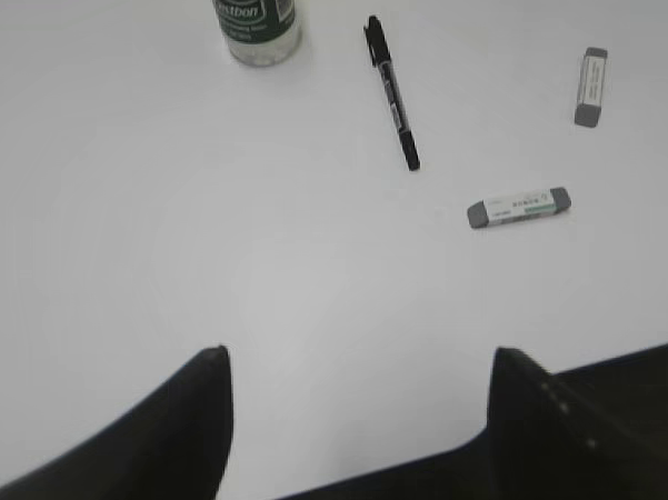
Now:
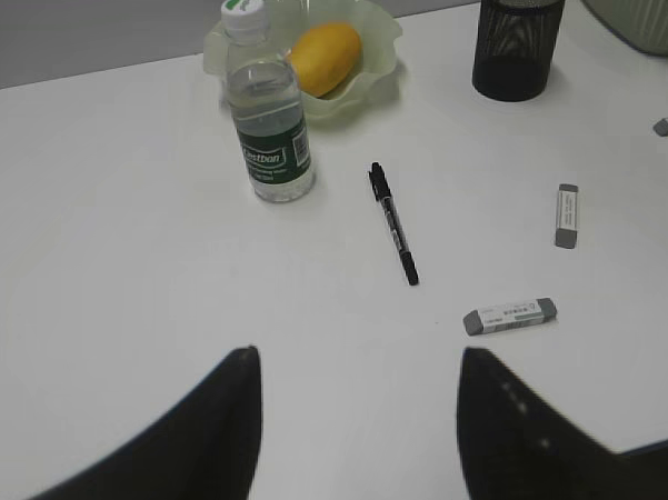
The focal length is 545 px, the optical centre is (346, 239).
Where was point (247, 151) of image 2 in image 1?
[218, 2]
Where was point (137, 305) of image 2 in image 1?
[103, 190]
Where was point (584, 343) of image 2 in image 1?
[596, 238]
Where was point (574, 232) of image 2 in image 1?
[597, 108]
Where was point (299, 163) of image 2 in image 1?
[282, 18]
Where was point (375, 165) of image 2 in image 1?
[372, 19]
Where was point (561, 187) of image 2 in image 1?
[589, 51]
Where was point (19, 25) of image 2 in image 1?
out of view
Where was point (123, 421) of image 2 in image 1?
[101, 320]
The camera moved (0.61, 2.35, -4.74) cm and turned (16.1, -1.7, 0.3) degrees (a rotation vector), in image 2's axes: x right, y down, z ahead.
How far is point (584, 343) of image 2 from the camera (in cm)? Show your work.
Same point in image 1: (596, 238)
Lens distortion: small
Corrected for the turn = (596, 238) rotated by (-16.1, 1.7, -0.3) degrees = (627, 395)
Disparity in y = 395 - 343 = 52 px
Pixels from centre = 395 - 239 = 156 px
Depth = (focal length · move down - pixels from centre · move ahead) / disparity = (545 · 2.35 - 156 · (-4.74)) / 52 = (1280.75 - (-739.44)) / 52 = 2020.19 / 52 = 38.8 cm
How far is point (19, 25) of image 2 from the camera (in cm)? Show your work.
Same point in image 1: out of view, so can't triangulate
Depth ≈ 61.0 cm
